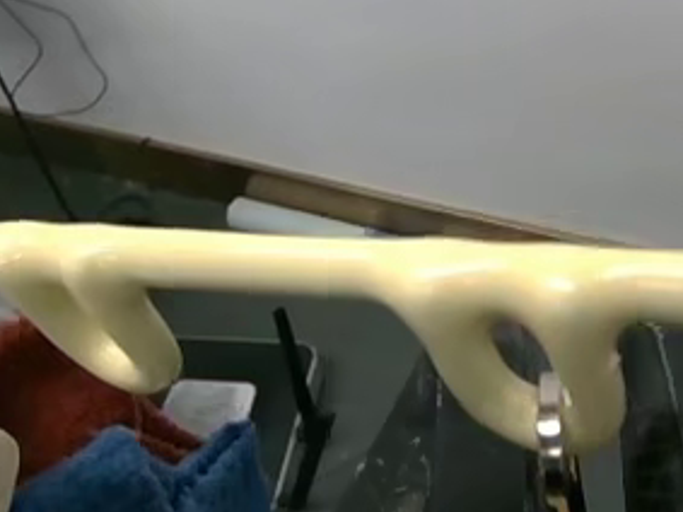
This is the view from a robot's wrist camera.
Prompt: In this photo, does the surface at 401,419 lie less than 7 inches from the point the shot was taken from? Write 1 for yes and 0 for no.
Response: 1

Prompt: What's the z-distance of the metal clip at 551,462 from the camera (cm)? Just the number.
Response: 6.8

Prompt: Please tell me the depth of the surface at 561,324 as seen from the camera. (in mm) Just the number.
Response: 64

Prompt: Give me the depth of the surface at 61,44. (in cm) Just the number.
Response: 125.8

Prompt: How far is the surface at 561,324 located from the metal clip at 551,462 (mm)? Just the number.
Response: 11

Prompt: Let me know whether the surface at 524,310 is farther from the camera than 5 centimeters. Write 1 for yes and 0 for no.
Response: 1

